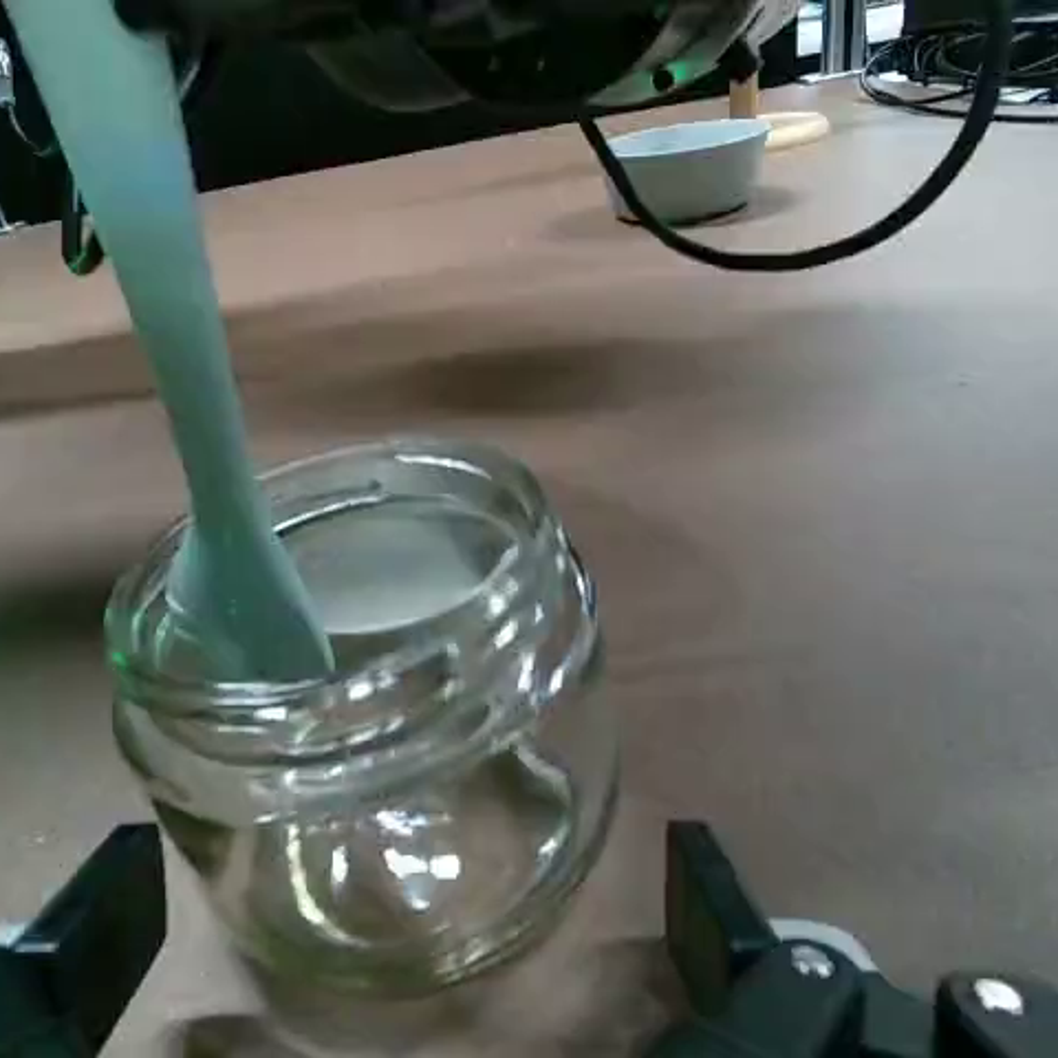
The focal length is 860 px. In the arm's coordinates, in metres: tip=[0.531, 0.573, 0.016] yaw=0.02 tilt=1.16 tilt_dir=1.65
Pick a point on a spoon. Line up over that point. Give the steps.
Spoon: at (192, 397)
Where the gripper would land: (421, 831)
Offset right in the picture ≈ -0.018 m
Offset up in the picture ≈ 0.009 m
Picture right, in the arm's axes = (cos(yaw), sin(yaw)) = (cos(0.02), sin(0.02)) = (1.000, 0.020)
Picture up, in the arm's axes = (-sin(yaw), cos(yaw)) = (-0.020, 1.000)
Move = offset right × picture right + offset up × picture up = -0.018 × (1.000, 0.020) + 0.009 × (-0.020, 1.000) = (-0.018, 0.009) m
Target = tip + move = (0.531, 0.573) + (-0.018, 0.009) = (0.513, 0.582) m
Distance to move = √((-0.018)² + 0.009²) = 0.02012 m
Lined up already (within 0.02 m)? 0.02012 ≥ 0.02, so no
